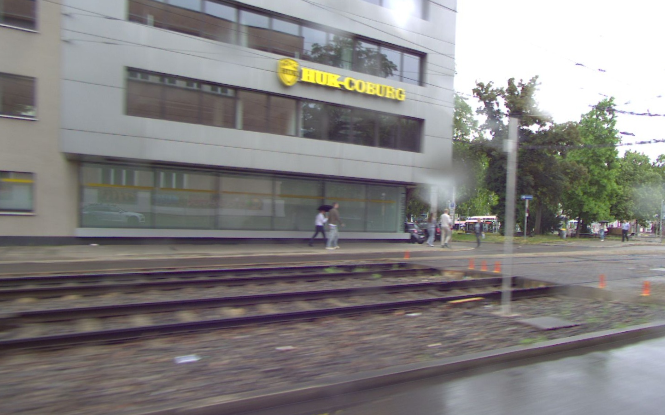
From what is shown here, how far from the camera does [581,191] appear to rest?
43.3 meters

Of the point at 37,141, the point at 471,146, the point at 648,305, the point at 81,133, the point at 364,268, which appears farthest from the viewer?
the point at 471,146

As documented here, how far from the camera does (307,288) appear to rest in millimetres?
8448

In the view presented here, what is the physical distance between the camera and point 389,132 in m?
26.4

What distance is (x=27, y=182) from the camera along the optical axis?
17514 millimetres

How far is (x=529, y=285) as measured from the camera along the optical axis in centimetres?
947

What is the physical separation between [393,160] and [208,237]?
886 cm

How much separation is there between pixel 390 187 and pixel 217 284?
16.3m

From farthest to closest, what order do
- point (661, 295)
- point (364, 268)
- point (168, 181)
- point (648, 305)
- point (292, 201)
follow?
1. point (292, 201)
2. point (168, 181)
3. point (364, 268)
4. point (661, 295)
5. point (648, 305)

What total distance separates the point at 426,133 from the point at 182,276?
1528 centimetres

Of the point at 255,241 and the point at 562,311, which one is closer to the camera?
the point at 562,311

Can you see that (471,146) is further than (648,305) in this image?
Yes

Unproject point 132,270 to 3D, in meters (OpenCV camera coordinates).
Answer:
(-4.44, 1.36, 10.37)

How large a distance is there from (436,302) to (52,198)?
15.6m

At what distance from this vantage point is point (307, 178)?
22346 mm

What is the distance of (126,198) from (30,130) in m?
3.84

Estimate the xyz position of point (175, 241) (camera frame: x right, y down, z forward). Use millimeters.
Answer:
(-6266, 1343, 18636)

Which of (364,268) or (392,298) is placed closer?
(392,298)

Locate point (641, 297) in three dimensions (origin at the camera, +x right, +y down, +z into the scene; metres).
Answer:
(6.12, 1.71, 8.54)

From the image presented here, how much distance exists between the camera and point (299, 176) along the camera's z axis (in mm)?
22191

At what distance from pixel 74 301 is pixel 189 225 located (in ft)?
40.3

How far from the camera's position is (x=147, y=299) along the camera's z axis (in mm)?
7015

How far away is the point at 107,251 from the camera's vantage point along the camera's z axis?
605 inches
